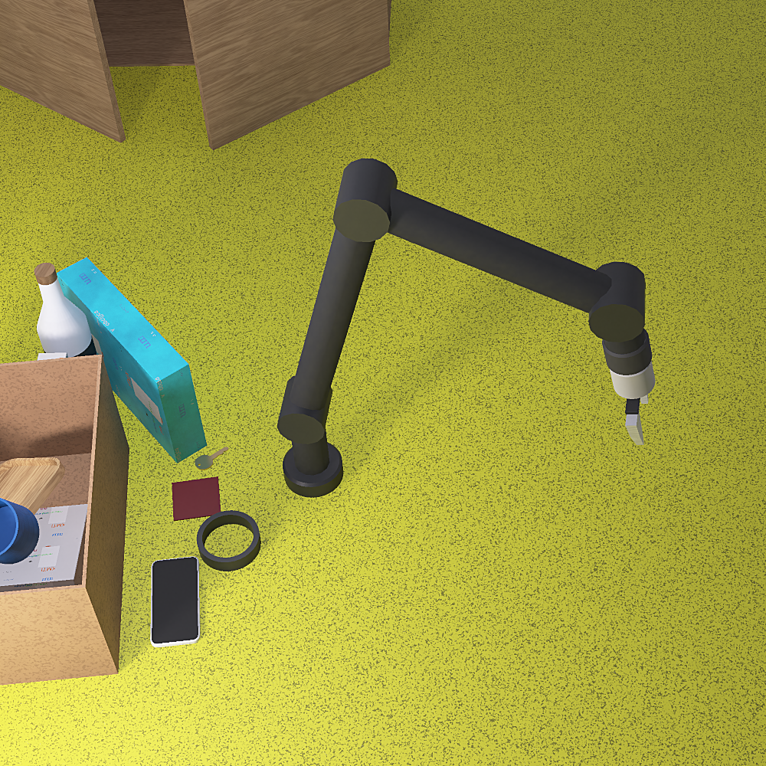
How far off is the tile located at (x=195, y=499) from whoever took this picture?
a. 5.74 m
b. 2.10 m
c. 3.47 m
d. 1.27 m
Answer:
b.
Out of the spot at (x=519, y=277) and the spot at (x=187, y=518), which one is the farther away?
a. the spot at (x=187, y=518)
b. the spot at (x=519, y=277)
Answer:
a.
what is distance of the key located at (x=208, y=459) to the camera
a. 1.31 m
b. 0.49 m
c. 0.80 m
d. 2.15 m
Answer:
d.
Give the depth of the phone located at (x=175, y=602) relative to the camera.
a. 0.94 m
b. 4.15 m
c. 1.97 m
Answer:
c.
How much is the distance from the phone located at (x=175, y=602) to the tile located at (x=195, y=499)?
a. 0.11 m
b. 0.19 m
c. 0.06 m
Answer:
b.
